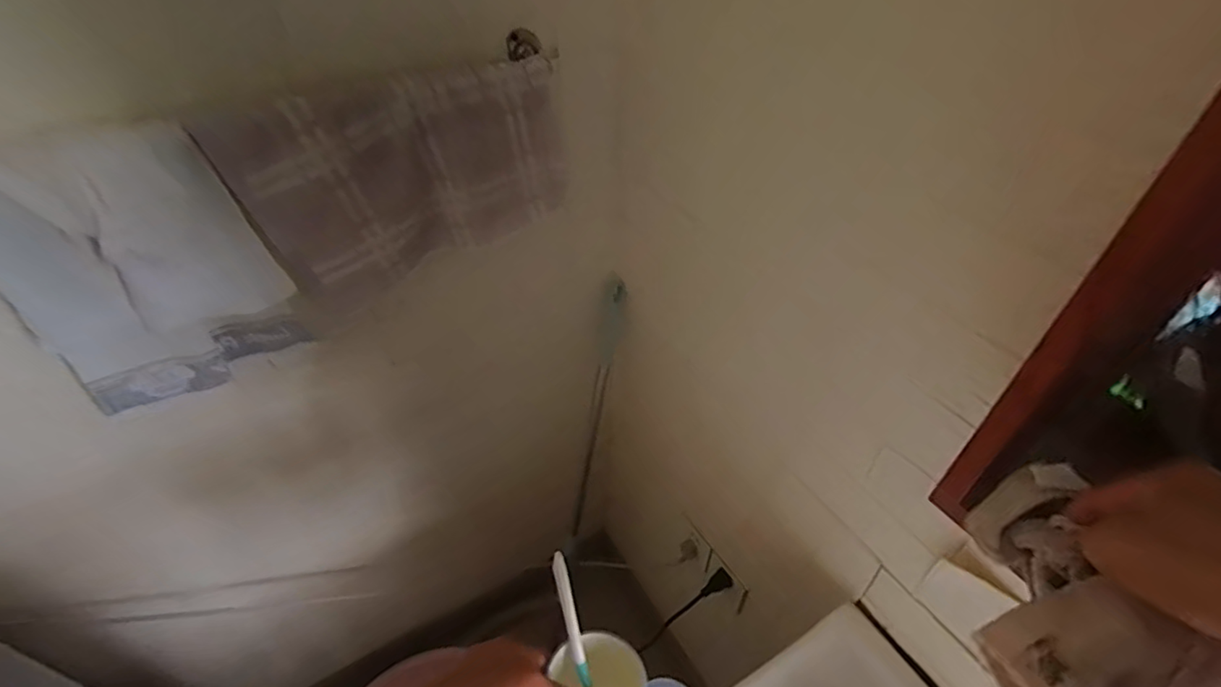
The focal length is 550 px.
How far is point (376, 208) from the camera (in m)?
0.58
